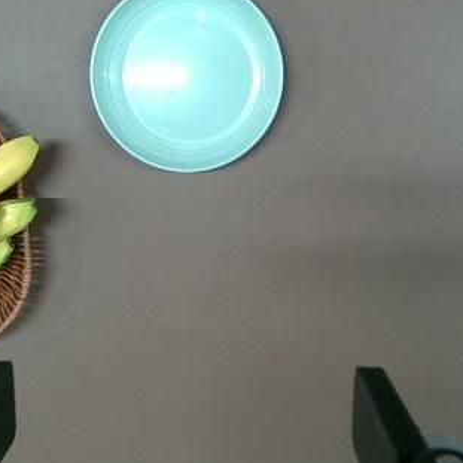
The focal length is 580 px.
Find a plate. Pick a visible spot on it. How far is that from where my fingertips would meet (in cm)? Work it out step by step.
Where the fingertips would meet: at (185, 398), depth: about 16.4 cm
Plate: at (185, 54), depth: about 60.7 cm
Forward = object depth - fingertip depth = 60.7 - 16.4 = 44.3 cm
Right of the fingertips: about -2.8 cm
Down from the fingertips: about -19.5 cm
Distance = sqrt(forward^2 + right^2 + down^2) = sqrt(44.3^2 + (-2.8)^2 + (-19.5)^2) = 48.5 cm
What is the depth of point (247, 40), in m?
0.600
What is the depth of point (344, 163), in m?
0.622
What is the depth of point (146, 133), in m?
0.613
